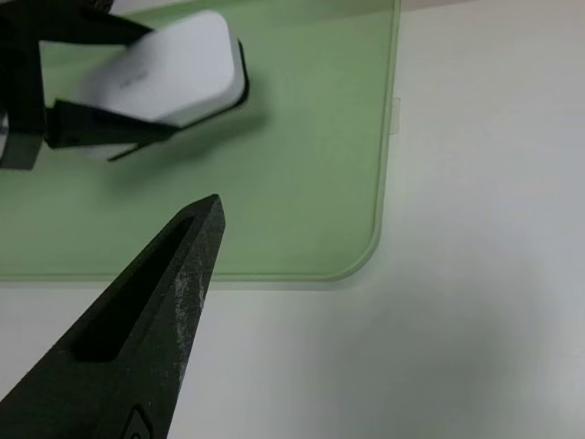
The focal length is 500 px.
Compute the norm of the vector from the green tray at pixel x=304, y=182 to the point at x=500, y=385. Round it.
18cm
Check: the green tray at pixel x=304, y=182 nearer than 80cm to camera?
yes
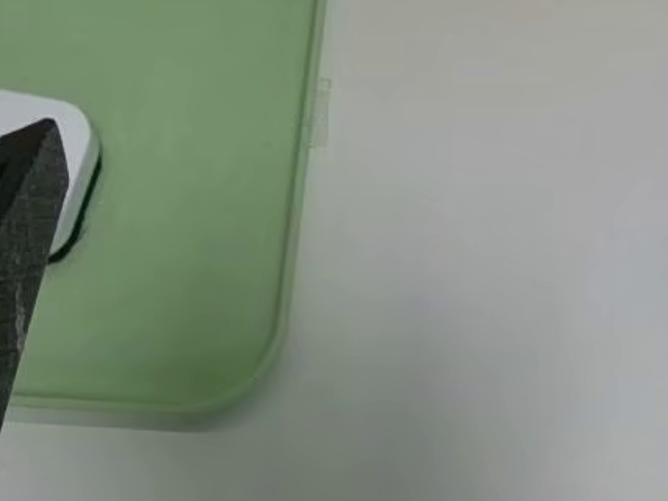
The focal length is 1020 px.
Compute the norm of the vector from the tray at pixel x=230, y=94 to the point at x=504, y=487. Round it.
18cm
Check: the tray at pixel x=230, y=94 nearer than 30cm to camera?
no
